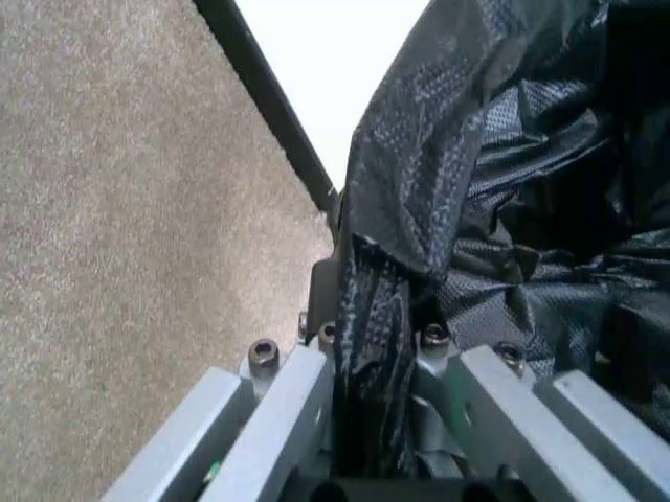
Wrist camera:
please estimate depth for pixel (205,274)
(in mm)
441 millimeters
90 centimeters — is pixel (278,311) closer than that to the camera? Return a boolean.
True
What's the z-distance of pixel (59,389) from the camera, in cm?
30.8 centimeters
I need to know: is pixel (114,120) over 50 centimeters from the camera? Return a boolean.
False
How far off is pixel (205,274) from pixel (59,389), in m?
0.174 meters
